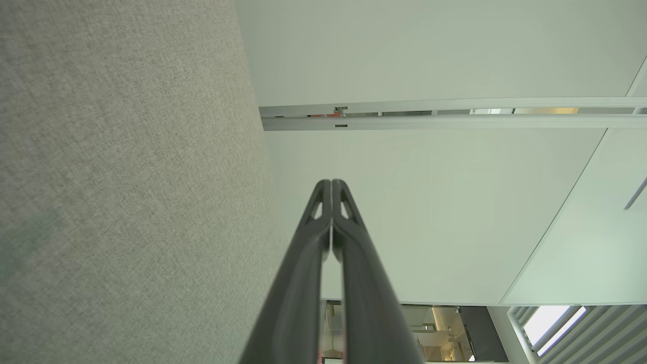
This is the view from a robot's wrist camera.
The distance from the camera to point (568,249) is 93.3 centimeters.
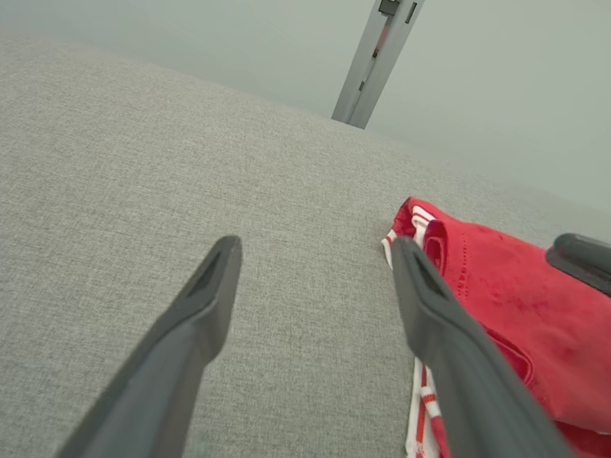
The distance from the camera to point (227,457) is 15.3 centimeters.
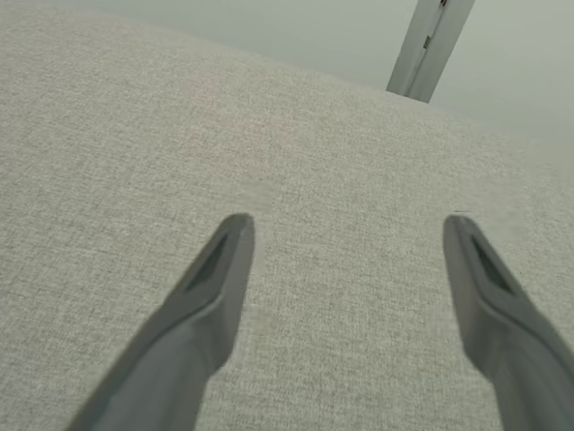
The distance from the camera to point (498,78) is 71.7 centimeters.
